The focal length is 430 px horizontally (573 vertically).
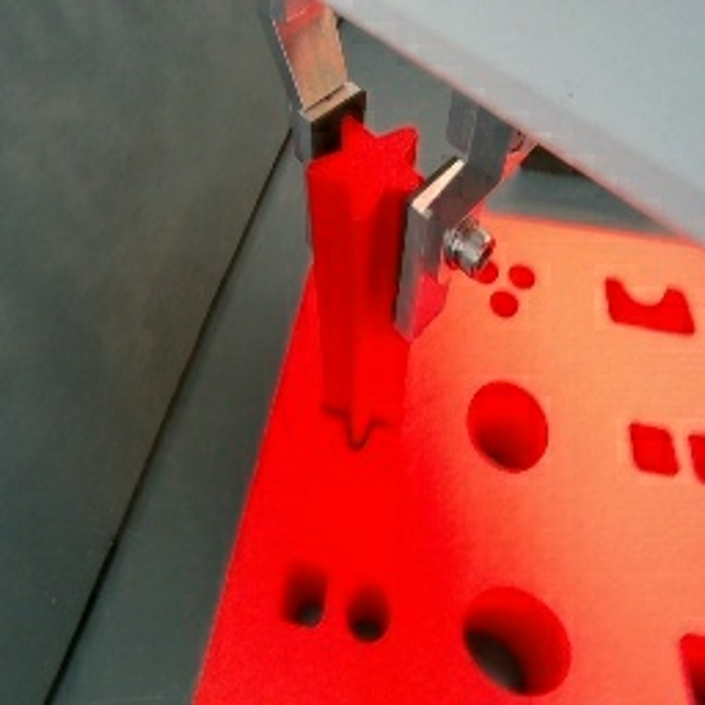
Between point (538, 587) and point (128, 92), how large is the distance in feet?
1.032

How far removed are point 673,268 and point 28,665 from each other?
13.93 inches

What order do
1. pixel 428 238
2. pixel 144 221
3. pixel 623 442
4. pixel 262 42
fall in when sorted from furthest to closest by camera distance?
pixel 262 42
pixel 144 221
pixel 623 442
pixel 428 238

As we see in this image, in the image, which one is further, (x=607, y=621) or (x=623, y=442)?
(x=623, y=442)

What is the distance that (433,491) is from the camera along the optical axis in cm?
18.1

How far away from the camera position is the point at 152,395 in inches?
9.95

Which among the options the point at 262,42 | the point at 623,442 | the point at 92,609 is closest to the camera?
the point at 623,442

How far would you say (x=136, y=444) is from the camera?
9.44 inches

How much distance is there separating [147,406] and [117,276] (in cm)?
6.0

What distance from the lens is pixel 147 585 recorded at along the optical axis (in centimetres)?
21.5

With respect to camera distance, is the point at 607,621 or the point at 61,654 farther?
the point at 61,654

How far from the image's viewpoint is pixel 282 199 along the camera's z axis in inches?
14.08

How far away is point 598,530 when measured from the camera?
17.2 centimetres

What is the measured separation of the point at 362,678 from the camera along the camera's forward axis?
0.490 feet

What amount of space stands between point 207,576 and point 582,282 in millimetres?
231

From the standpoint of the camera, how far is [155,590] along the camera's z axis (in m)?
0.214

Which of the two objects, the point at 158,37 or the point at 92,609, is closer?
the point at 92,609

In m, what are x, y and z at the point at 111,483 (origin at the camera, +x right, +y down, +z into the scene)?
(-0.123, 0.051, 0.226)

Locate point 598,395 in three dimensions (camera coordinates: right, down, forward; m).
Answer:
(0.120, 0.014, 0.201)

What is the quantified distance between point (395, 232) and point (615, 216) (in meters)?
0.305

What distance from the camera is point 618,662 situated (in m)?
0.150

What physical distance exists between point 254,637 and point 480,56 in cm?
15.4

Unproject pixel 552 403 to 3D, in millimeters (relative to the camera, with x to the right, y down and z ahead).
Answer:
(97, 17, 200)
